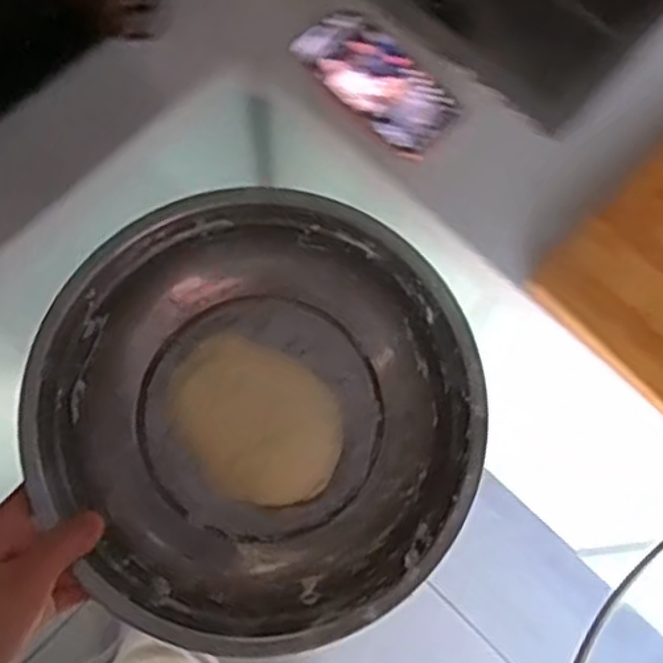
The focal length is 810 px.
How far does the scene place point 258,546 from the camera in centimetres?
46.9

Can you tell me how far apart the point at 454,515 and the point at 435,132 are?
0.416 meters

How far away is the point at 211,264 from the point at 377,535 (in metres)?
0.184

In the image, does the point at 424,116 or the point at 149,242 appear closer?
the point at 149,242

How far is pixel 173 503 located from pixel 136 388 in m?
0.070

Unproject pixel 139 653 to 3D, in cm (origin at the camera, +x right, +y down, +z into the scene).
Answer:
(-18.8, 31.5, 80.3)

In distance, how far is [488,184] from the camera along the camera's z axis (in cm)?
73.5

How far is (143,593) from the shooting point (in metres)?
0.427

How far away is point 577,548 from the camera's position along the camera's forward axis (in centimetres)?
130.3

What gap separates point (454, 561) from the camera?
1.369 metres

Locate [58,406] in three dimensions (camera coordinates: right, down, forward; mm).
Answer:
(-147, 40, 438)

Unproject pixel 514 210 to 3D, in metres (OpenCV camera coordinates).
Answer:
(0.166, -0.110, 0.729)

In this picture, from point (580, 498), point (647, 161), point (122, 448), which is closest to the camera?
point (122, 448)

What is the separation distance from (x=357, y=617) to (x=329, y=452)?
0.086 m

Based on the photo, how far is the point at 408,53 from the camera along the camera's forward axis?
752 mm

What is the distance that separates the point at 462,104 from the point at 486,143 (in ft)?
0.137

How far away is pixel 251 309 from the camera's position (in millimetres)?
500

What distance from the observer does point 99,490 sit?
44.9 centimetres

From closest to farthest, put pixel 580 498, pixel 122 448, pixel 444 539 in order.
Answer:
pixel 444 539, pixel 122 448, pixel 580 498

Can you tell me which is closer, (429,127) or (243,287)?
(243,287)

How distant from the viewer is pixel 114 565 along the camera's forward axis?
16.82 inches

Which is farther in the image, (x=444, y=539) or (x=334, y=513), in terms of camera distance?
(x=334, y=513)

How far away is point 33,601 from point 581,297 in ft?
1.584
